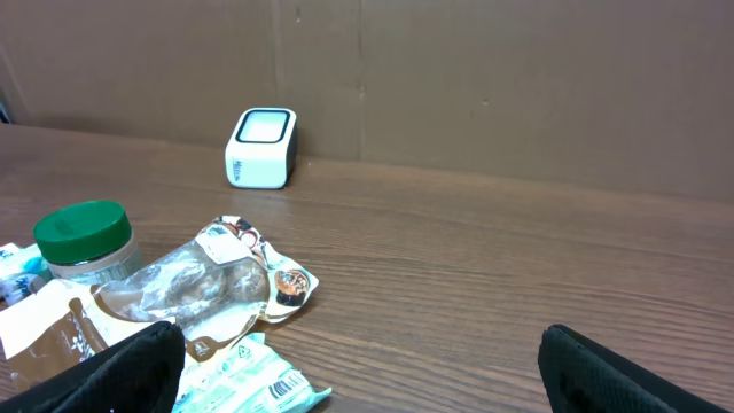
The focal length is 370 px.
1. How far left or right, up or down, and forward or back must the fingertips move to reach the teal packet near (250, 382)? Measure in m.
0.075 meters left, 0.138 meters down and 0.101 meters forward
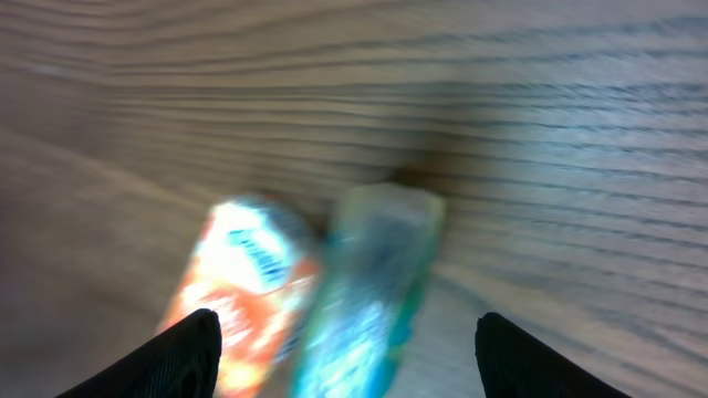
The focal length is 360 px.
2. How far left or right, up or down, and forward or back must the fingertips move to reach the teal packet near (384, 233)? Measure in m.
0.009 meters right, 0.020 meters up and 0.015 meters forward
